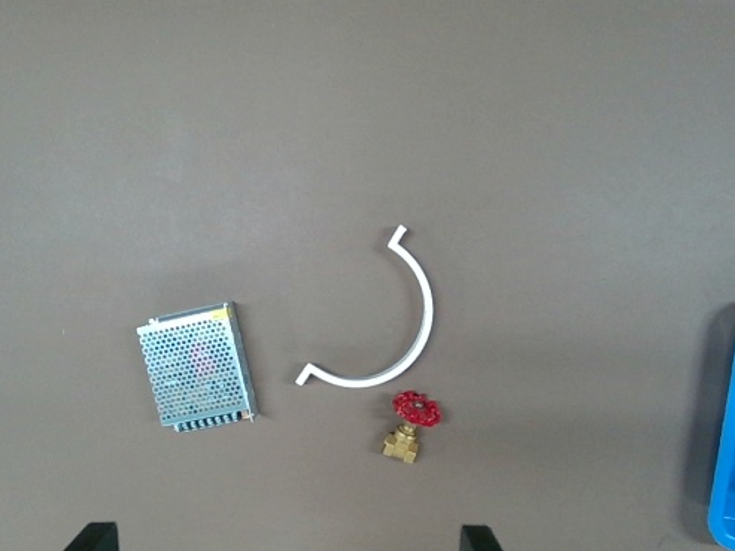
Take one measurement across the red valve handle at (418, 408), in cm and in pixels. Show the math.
Physical size: about 4.9 cm
Edges: (394, 401), (440, 416)
Apparent size = sqrt((440 - 394)^2 + (416 - 401)^2) = 48 px
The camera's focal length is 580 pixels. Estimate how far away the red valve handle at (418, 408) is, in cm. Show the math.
Distance = focal length * physical size / apparent size = 580 * 4.9 / 48 = 59.2 cm
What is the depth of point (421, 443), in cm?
63.7
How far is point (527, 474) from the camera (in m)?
0.633
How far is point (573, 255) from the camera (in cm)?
60.2
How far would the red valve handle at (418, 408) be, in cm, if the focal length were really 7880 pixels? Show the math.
Distance = focal length * physical size / apparent size = 7880 * 4.9 / 48 = 804.4 cm
